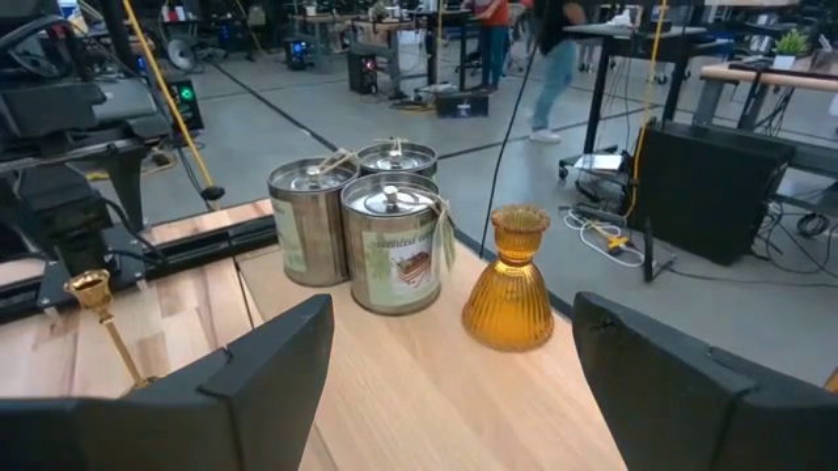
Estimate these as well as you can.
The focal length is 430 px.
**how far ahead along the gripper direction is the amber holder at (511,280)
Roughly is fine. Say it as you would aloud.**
one hundred seventy-five millimetres

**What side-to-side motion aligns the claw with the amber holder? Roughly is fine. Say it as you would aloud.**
right fifty-seven millimetres

